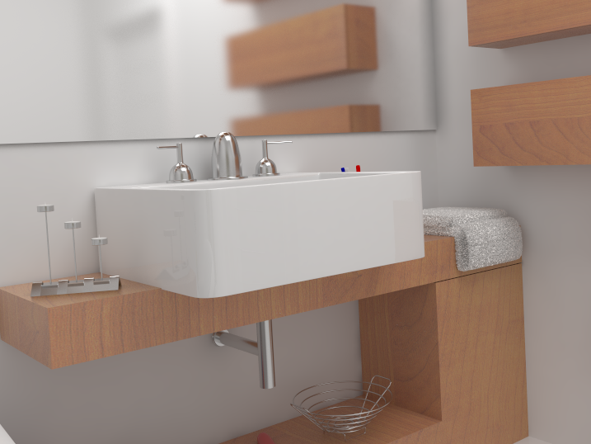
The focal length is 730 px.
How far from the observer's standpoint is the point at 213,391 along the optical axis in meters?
2.13

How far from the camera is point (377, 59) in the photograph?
95.9 inches

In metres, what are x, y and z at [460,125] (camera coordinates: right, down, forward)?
(0.58, -0.34, 2.53)

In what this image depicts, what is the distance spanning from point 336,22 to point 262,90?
1.23 ft

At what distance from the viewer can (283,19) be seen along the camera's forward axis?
86.7 inches

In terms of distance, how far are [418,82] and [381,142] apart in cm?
28

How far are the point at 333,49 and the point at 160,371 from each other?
111 cm

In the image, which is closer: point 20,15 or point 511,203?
point 20,15

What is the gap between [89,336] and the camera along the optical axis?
1531 mm

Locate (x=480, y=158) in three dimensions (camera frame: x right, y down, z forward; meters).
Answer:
(0.59, -0.20, 2.27)

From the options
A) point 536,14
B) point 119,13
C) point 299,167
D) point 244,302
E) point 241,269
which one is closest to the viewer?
point 241,269

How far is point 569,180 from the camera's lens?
2.21m

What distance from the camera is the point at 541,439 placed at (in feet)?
7.88

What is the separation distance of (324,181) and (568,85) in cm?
84

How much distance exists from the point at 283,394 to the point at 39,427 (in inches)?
28.6

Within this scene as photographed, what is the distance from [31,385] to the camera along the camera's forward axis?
6.00 ft

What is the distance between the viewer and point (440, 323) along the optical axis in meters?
2.16

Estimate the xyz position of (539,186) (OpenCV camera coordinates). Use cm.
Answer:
(78, -11, 230)

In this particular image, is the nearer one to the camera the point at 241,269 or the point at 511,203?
the point at 241,269

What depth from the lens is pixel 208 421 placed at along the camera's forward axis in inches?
83.6

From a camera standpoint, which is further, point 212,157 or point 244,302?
point 212,157

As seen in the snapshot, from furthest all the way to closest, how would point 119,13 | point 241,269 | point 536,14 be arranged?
point 536,14
point 119,13
point 241,269

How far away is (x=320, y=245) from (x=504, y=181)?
1.02m
